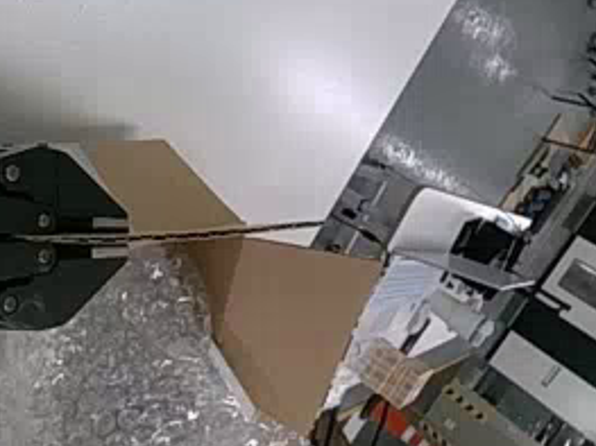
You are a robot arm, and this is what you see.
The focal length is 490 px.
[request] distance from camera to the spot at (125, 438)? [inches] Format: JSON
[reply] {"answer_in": 10.0}
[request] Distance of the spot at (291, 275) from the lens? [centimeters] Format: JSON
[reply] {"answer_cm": 26.6}
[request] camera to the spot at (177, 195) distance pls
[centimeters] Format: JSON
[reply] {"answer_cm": 27.4}
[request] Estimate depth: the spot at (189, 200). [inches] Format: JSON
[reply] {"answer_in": 10.8}
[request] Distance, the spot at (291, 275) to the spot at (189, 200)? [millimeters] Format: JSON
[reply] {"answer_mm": 70}
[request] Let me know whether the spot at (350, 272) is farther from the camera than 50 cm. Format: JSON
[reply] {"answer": false}
